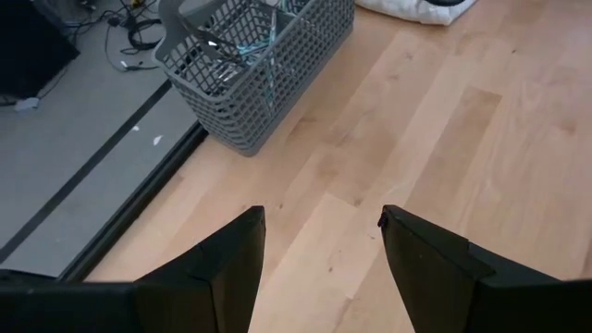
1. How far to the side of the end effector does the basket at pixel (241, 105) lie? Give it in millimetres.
Left: 77 millimeters
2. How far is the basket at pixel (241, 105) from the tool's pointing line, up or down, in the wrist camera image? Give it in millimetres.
Up: 6 millimeters
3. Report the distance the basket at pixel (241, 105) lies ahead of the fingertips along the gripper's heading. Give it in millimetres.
Roughly 258 millimeters
